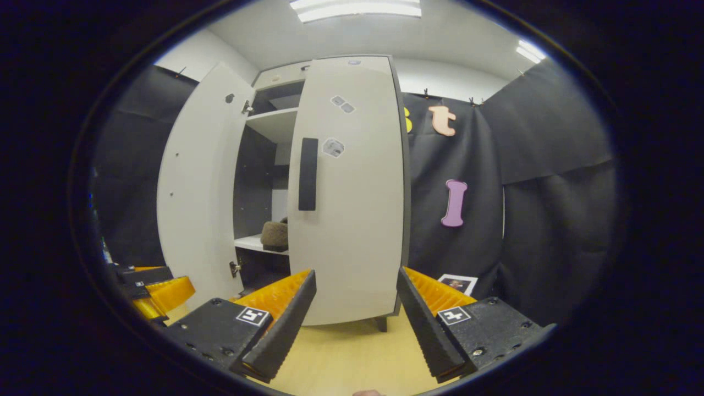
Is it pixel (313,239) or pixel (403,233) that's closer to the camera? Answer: Pixel (313,239)
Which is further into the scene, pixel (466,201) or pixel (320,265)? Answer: Pixel (466,201)
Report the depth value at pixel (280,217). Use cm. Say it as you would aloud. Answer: Seventy centimetres
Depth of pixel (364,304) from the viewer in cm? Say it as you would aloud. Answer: Thirty-five centimetres
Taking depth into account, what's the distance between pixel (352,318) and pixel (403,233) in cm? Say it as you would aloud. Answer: Twenty-seven centimetres
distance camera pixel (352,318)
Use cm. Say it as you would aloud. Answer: Thirty-four centimetres
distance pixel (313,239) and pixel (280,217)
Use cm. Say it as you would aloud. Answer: Forty-four centimetres
